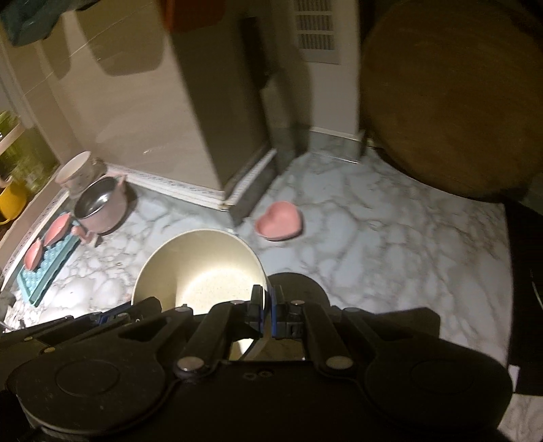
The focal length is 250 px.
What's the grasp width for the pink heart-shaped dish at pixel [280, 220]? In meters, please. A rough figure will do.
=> Around 0.08 m.
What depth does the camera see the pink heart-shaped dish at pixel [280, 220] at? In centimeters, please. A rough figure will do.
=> Around 42 cm.
